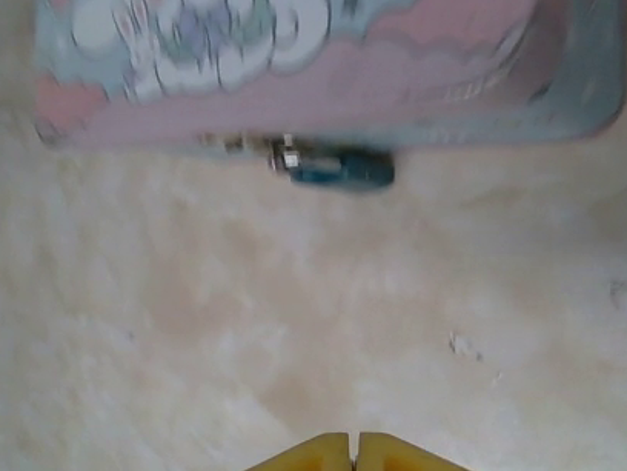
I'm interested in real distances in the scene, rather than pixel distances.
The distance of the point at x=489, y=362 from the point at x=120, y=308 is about 20 cm.
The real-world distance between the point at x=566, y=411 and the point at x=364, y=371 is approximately 7 cm.
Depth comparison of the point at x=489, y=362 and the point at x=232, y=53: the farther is the point at x=489, y=362.
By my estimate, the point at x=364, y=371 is 21 cm from the camera.
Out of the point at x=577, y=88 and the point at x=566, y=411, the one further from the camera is the point at x=566, y=411.
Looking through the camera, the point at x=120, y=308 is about 31 cm away.
